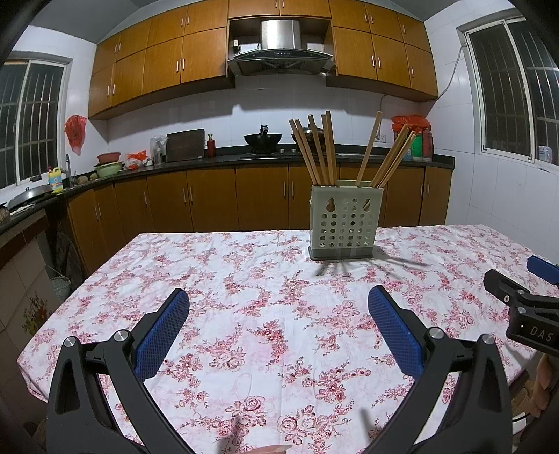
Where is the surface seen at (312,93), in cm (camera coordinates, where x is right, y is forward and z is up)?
(32.4, 180.4, 129.9)

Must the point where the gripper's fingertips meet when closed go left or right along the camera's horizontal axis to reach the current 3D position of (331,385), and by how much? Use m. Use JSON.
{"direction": "right", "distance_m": 0.052}

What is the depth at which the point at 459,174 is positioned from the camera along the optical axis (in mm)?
1402

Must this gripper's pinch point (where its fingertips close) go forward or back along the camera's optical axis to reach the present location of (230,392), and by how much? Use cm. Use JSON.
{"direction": "forward", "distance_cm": 3.0}

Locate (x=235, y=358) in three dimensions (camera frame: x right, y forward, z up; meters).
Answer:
(-0.048, 0.203, -0.145)

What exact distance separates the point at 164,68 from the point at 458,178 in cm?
284.0

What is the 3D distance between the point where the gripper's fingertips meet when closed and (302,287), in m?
0.211

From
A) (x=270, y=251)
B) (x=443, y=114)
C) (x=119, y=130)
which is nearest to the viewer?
(x=270, y=251)

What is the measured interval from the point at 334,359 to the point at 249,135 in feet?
5.532

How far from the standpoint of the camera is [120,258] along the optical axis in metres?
0.401

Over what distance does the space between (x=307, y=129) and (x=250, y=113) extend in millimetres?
647

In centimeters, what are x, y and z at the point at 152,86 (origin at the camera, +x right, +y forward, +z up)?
(-113.6, 138.2, 126.2)

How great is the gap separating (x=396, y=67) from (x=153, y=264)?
227.2 centimetres

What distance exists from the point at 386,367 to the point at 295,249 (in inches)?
12.06

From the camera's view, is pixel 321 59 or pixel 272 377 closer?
pixel 272 377

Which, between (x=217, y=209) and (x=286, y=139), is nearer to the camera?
(x=217, y=209)

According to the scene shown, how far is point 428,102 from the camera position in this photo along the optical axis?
63.73 inches

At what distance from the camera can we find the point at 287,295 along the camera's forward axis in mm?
312

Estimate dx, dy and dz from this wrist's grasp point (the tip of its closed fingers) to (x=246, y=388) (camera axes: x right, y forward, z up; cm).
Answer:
(-3.1, 3.6, -12.4)

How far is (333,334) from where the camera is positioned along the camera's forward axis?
9.24 inches

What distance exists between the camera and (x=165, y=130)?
187.3 cm

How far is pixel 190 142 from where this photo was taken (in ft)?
6.192

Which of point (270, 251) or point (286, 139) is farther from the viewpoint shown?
point (286, 139)

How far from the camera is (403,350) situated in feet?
0.217

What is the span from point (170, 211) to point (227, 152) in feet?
2.652

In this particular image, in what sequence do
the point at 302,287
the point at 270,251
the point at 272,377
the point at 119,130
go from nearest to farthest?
the point at 272,377 < the point at 302,287 < the point at 270,251 < the point at 119,130

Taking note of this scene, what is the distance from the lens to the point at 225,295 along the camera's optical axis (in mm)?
311
